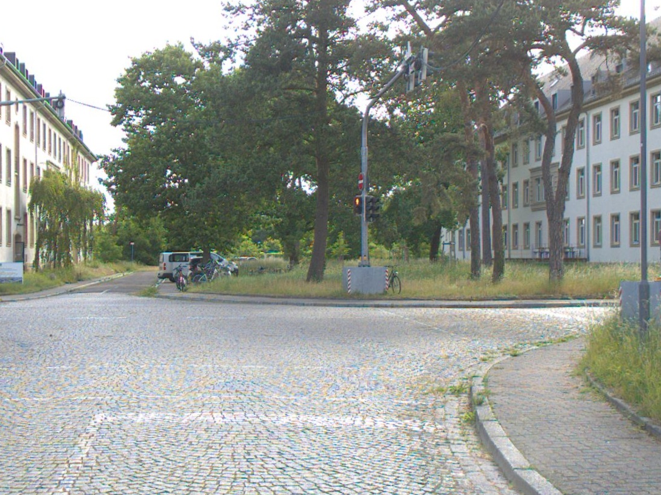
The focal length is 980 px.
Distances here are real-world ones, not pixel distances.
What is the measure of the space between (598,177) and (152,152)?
3556 centimetres

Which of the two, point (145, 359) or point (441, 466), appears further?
point (145, 359)

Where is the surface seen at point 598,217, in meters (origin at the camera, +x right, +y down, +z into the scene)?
(19.15, -2.02, 72.77)

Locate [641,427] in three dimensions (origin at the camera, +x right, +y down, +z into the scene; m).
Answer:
(2.63, 1.46, 8.59)

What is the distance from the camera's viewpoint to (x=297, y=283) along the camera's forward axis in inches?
1604

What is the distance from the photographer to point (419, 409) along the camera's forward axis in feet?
33.7

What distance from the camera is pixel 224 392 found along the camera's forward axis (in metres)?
11.1

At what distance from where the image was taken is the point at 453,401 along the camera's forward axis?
11143 millimetres

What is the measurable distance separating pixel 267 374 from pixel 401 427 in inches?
151

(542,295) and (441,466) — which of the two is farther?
(542,295)

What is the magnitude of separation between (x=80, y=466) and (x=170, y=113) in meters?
48.3

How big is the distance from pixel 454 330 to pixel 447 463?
13.6m

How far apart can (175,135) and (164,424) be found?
148ft

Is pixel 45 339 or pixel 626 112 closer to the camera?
pixel 45 339

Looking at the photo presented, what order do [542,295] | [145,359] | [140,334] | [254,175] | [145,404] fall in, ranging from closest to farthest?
[145,404] < [145,359] < [140,334] < [542,295] < [254,175]

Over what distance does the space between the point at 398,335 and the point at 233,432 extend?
1122cm

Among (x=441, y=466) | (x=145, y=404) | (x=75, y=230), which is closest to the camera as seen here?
(x=441, y=466)

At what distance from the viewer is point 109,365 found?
13535mm

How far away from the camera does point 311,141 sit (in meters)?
42.9

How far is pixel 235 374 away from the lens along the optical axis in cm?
1263

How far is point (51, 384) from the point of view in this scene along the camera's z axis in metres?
11.5

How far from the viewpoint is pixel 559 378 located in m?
12.2

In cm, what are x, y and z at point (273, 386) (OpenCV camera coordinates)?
(-67, 155, 1147)
